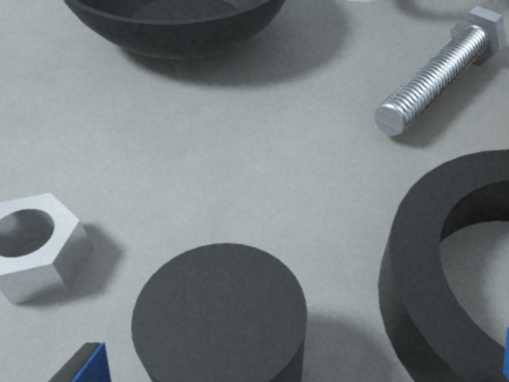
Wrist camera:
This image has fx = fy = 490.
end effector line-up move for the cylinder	left: 0.02 metres / up: 0.00 metres
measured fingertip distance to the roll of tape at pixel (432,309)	0.04 metres
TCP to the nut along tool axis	0.04 metres
